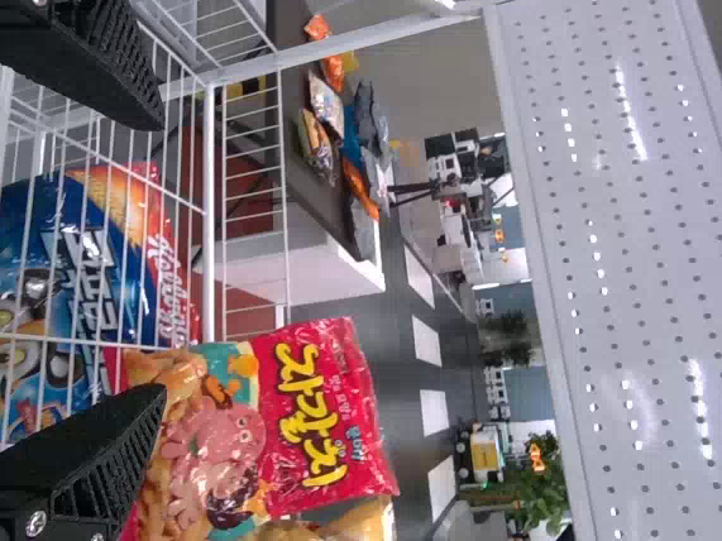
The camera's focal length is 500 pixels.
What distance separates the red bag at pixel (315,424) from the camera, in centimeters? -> ~44.1 centimeters
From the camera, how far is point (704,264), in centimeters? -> ~41.0 centimeters
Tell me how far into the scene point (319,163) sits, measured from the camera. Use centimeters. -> ~139.3 centimeters
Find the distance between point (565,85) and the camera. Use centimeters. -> ~47.4 centimeters
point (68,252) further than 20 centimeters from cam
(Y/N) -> Y
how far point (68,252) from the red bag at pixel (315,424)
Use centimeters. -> ~26.8 centimeters
